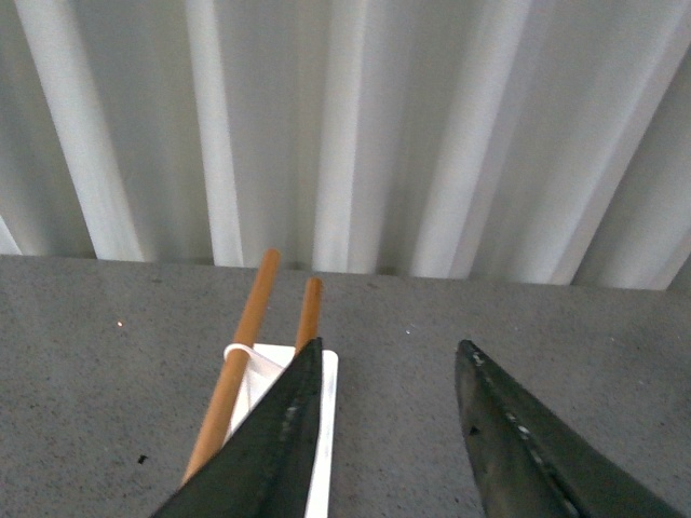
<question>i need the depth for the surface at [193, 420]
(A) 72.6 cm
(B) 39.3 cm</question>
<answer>B</answer>
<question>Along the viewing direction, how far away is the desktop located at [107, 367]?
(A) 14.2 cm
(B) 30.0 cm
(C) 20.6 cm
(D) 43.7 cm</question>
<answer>D</answer>
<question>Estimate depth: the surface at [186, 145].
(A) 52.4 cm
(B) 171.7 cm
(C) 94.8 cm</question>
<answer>A</answer>
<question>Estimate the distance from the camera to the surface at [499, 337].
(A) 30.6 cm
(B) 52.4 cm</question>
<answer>B</answer>
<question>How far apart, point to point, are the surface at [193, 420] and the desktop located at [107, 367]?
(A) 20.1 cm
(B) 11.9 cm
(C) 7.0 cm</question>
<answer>B</answer>
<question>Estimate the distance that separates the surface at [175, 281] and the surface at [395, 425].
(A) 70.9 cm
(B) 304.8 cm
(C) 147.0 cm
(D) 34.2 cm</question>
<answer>D</answer>
